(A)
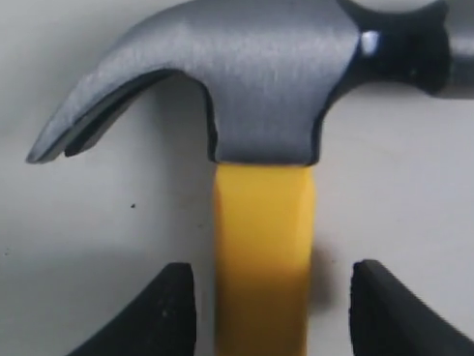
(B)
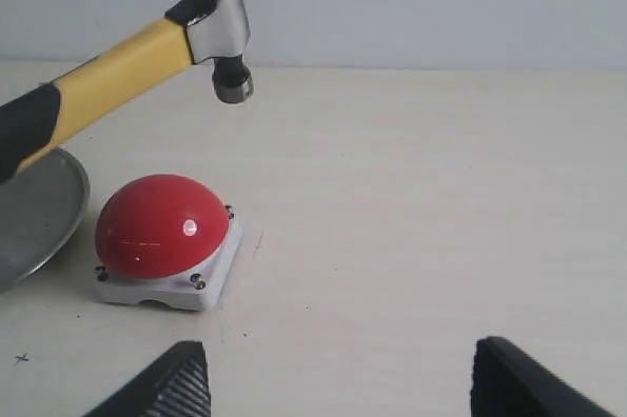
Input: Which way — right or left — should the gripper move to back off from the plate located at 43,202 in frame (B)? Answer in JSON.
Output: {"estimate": "right"}
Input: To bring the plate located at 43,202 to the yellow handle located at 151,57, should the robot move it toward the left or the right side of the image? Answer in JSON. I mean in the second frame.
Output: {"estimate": "right"}
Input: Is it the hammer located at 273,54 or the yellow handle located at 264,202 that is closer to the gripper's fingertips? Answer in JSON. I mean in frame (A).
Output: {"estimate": "yellow handle"}
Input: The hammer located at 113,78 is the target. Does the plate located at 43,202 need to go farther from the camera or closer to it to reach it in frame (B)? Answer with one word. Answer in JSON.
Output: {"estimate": "closer"}
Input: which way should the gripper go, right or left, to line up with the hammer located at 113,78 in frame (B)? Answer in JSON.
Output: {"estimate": "left"}
